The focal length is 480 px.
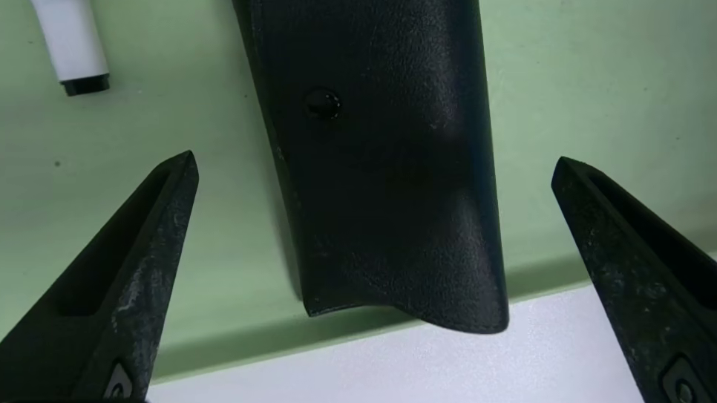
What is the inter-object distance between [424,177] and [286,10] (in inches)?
2.40

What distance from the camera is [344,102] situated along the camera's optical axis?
135mm

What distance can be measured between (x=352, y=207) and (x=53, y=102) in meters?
0.104

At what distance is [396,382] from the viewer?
0.213 m

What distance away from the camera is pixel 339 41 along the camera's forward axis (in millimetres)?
129

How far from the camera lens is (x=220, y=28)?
153mm

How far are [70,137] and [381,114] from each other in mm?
106

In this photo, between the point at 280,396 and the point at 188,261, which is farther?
the point at 280,396

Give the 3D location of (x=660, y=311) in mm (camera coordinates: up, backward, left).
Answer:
(-19, -84, -51)

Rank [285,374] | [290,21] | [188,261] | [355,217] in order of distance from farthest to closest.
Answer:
[285,374] → [188,261] → [355,217] → [290,21]

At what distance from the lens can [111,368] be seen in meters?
0.073

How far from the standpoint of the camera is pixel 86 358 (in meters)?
0.066

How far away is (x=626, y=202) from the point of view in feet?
0.335

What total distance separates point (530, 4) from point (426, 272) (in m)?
0.101

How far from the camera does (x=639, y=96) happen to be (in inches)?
7.37

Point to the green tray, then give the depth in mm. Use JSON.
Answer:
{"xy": [642, 64], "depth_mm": 183}

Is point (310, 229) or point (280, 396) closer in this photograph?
point (310, 229)

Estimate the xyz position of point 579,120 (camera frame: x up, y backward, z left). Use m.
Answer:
(0.031, -0.186, -0.085)

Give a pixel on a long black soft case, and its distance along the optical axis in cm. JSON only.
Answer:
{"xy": [374, 122], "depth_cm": 13.7}

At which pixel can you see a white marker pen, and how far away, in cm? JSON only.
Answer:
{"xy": [59, 10], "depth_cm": 13.1}
